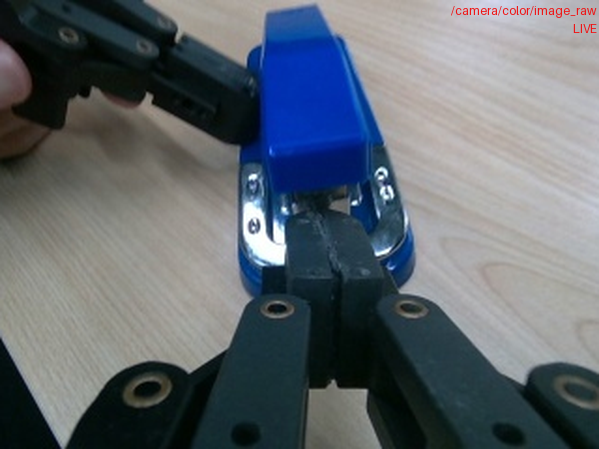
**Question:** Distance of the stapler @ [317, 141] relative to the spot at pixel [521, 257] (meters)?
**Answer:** They're about 0.086 m apart.

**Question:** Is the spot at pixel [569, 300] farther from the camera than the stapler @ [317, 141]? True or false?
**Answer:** True

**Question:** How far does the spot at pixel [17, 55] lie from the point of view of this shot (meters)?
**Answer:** Close to 0.110 m.

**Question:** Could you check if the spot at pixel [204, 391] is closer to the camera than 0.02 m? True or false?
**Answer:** False

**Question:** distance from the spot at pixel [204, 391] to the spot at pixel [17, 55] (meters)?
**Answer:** Looks like 0.109 m.

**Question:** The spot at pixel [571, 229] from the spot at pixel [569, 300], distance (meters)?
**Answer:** Just about 0.027 m.

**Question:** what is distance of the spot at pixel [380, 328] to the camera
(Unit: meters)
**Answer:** About 0.070 m.

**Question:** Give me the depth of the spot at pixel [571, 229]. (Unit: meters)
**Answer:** That's 0.138 m.

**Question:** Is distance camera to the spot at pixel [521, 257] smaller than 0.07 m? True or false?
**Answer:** False

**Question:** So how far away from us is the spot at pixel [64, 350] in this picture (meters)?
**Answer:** That's 0.132 m.

